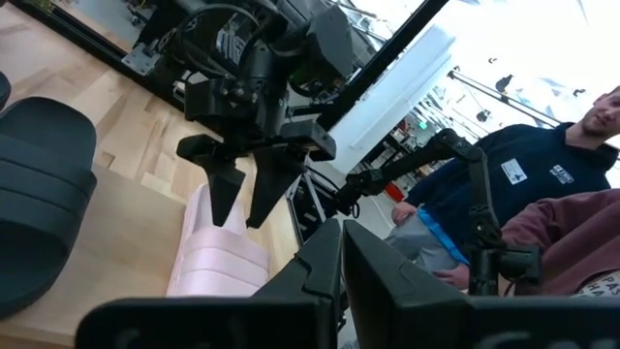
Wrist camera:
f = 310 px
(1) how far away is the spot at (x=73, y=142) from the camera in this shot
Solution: about 305mm
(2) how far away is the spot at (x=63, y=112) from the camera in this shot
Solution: about 324mm
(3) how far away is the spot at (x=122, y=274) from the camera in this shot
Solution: about 289mm
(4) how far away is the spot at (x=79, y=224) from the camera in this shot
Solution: about 251mm
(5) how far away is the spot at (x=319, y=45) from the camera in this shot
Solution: about 292mm
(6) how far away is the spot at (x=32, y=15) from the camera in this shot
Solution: about 572mm
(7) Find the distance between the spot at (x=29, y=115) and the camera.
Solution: about 293mm
